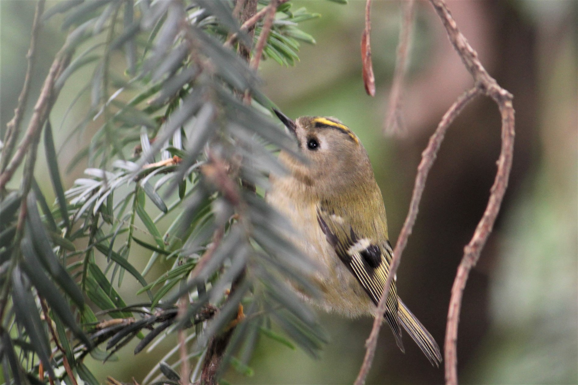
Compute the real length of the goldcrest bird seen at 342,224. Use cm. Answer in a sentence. The length of the goldcrest bird seen at 342,224 is about 8.3 centimeters.
